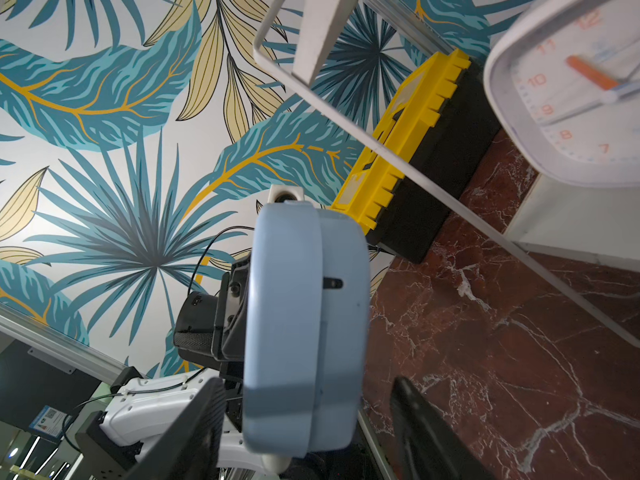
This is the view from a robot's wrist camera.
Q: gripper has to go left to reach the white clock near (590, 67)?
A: Nope.
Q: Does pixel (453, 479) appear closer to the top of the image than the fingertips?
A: Nope.
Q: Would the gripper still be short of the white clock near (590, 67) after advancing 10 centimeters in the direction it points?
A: Nope.
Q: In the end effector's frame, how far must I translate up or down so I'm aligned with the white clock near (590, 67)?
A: Up by 9.7 centimeters.
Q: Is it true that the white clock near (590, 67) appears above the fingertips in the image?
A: Yep.
